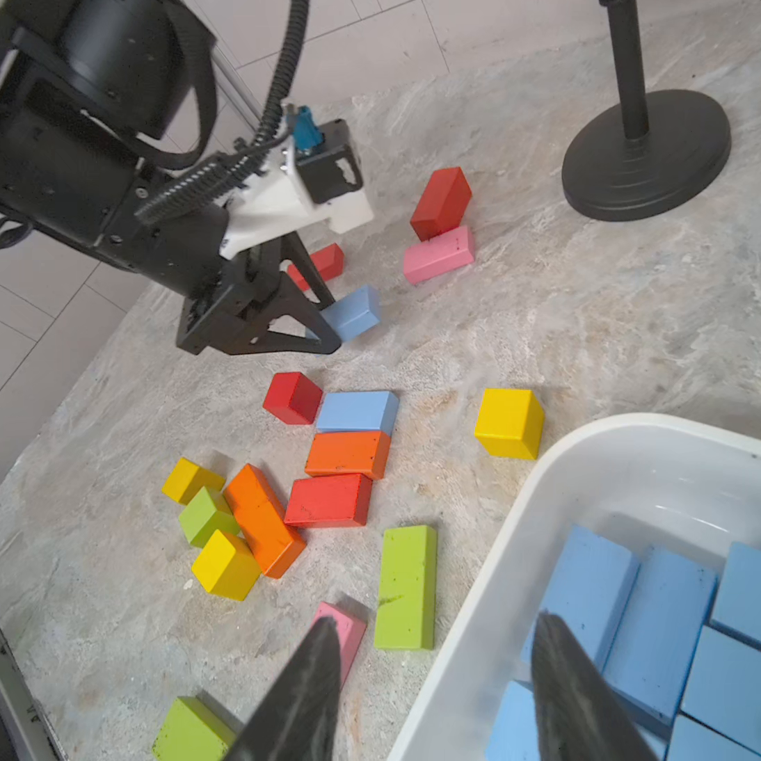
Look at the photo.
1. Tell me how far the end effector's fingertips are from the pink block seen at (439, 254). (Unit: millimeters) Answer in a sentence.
The pink block seen at (439, 254) lies roughly 333 mm from the fingertips.
